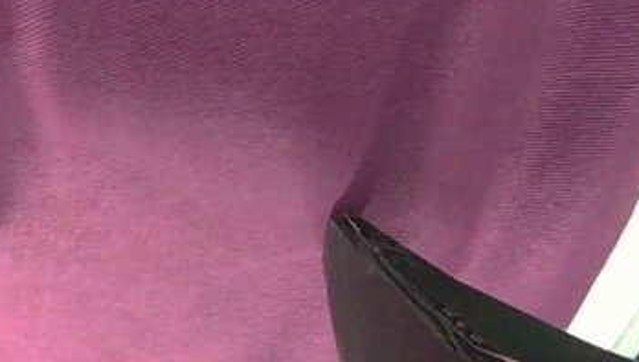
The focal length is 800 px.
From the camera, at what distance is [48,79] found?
0.128 meters

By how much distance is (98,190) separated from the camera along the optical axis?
0.147m

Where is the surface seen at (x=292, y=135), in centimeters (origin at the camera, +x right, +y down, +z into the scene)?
(-0.5, -0.8, 14.3)

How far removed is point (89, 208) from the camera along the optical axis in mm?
150

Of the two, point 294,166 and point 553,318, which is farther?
point 553,318

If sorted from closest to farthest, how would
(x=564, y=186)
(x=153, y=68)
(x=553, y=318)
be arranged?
(x=153, y=68), (x=564, y=186), (x=553, y=318)

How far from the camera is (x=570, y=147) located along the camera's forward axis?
6.07 inches

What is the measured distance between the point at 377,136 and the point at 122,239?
0.054m

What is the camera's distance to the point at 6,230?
15.1 cm

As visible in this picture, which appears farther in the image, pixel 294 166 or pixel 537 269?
pixel 537 269

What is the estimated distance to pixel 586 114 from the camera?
150mm

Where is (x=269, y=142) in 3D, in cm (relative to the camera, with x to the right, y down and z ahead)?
(-0.9, -0.7, 14.4)

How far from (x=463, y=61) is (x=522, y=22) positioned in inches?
0.42

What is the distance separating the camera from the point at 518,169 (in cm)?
15.7

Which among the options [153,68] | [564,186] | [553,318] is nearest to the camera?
[153,68]

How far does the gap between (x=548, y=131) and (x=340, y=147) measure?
3.7 centimetres

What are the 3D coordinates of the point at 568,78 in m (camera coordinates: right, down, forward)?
(0.041, -0.018, 0.144)

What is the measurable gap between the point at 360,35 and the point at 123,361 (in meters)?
0.100

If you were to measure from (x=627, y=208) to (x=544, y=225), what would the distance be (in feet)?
0.050

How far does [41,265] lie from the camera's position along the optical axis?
6.27 inches

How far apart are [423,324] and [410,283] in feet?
0.042

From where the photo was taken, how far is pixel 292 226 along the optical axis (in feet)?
0.523
